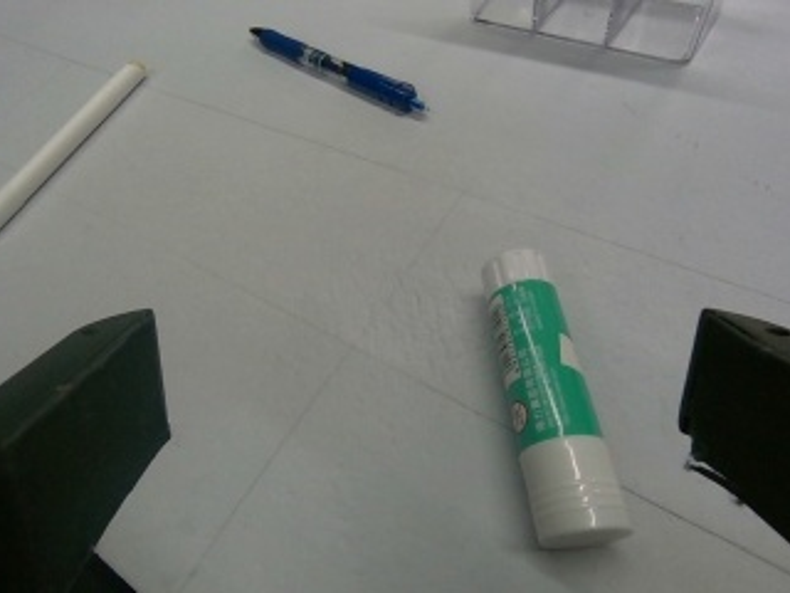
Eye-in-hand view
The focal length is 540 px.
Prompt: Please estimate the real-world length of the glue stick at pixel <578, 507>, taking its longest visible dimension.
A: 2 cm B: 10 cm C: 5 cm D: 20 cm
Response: B

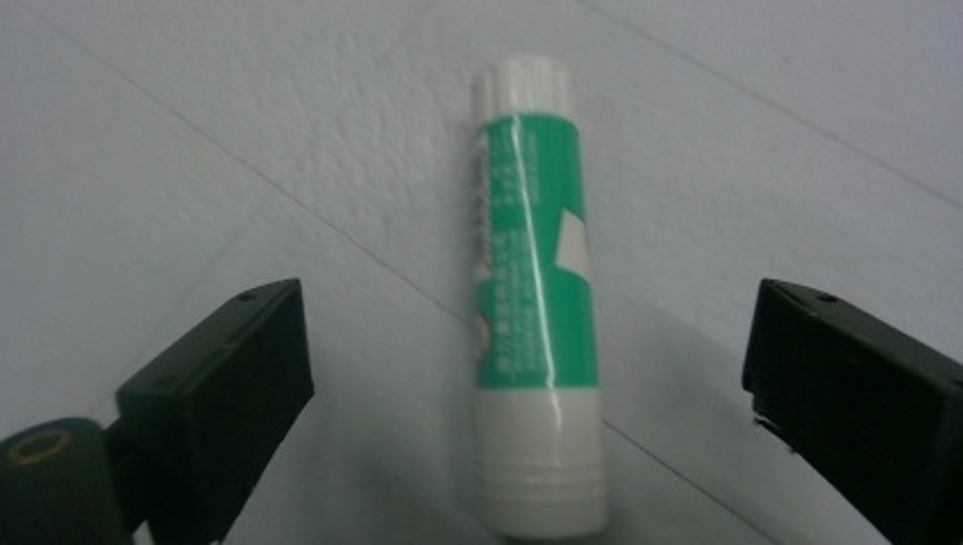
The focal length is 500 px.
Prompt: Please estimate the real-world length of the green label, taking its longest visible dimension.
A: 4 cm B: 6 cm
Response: B

